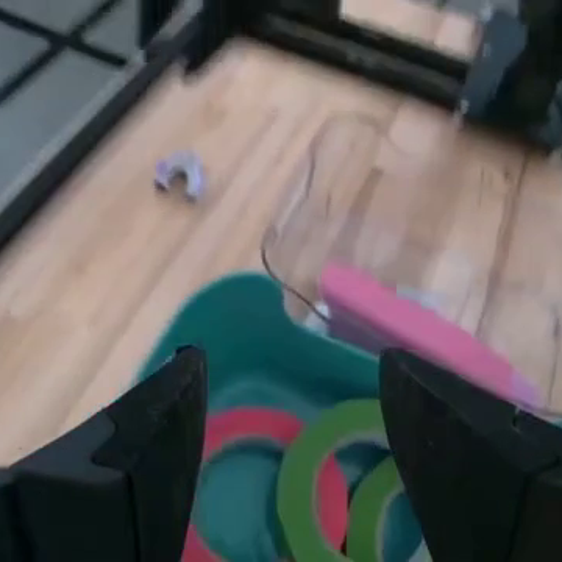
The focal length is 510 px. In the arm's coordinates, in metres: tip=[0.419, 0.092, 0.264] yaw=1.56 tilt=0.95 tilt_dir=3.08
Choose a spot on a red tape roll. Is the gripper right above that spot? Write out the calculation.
Red tape roll: pixel (250, 434)
Spot straight below the gripper: (243, 541)
Error right in the image ~ 0.003 m
Error up in the image ~ 0.062 m
Image right, in the arm's axes = (cos(yaw), sin(yaw)) = (cos(1.56), sin(1.56)) = (0.011, 1.000)
Image up, in the arm's axes = (-sin(yaw), cos(yaw)) = (-1.000, 0.011)
Move = error right * image right + error up * image up = 0.003 * (0.011, 1.000) + 0.062 * (-1.000, 0.011) = (-0.062, 0.004) m
New position = tip + move = (0.419, 0.092) + (-0.062, 0.004) = (0.357, 0.096) m
Distance to move = sqrt((-0.062)**2 + 0.004**2) = 0.062 m
Lined up (within 0.02 m)? 0.062 >= 0.02, so no
